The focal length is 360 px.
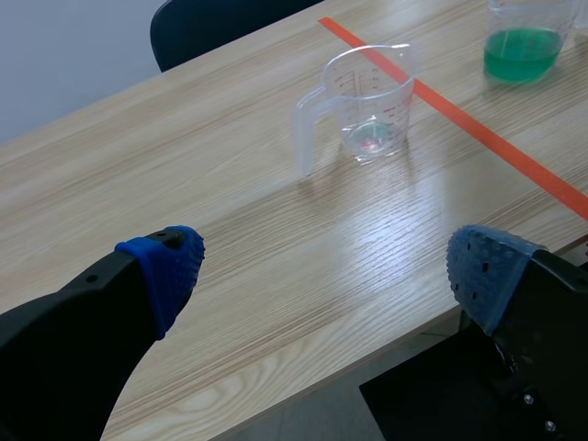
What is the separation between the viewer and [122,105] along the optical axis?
0.594 m

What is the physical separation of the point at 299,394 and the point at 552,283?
23.0 cm

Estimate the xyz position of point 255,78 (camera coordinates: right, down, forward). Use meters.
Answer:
(-0.062, -0.227, 0.549)

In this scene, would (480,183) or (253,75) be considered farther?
(253,75)

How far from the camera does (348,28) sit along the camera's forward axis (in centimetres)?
58.0

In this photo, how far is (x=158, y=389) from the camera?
0.292 meters

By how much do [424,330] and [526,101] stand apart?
290mm

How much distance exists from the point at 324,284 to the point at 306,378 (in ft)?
0.262

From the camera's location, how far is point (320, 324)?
0.966 feet

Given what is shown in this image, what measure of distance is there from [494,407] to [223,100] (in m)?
0.535

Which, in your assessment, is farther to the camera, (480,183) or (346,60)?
(346,60)

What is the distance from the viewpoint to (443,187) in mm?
348

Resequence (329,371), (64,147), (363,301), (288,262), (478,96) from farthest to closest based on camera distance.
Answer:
1. (64,147)
2. (478,96)
3. (288,262)
4. (363,301)
5. (329,371)

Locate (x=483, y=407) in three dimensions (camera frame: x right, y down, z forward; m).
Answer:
(0.219, 0.211, 0.419)

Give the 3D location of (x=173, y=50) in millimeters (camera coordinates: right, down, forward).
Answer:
(-220, -315, 638)

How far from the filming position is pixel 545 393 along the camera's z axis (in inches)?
3.19

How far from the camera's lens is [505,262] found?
88mm

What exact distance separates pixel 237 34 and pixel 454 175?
517 mm

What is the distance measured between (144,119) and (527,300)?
0.577m

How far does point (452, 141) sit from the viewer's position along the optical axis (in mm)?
381

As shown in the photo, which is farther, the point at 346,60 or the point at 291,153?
the point at 291,153

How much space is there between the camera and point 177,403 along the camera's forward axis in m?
0.281

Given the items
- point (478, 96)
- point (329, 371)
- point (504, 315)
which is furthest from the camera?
point (478, 96)
